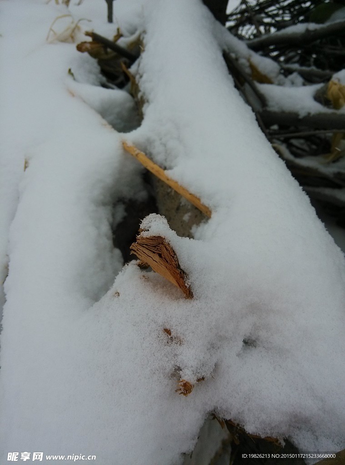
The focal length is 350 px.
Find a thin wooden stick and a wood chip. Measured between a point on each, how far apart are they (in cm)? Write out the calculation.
Thin wooden stick: at (166, 178), depth ~ 29.2 cm
Wood chip: at (161, 260), depth ~ 21.3 cm
Gap across the image ~ 6.3 cm
Depth gap = 29.2 - 21.3 = 7.9 cm
Straight-line distance = sqrt(gap across the image**2 + depth gap**2) = sqrt(6.3**2 + 7.9**2) = 10.1 cm
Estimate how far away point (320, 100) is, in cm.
40.0
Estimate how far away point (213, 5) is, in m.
0.421
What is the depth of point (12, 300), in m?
0.257
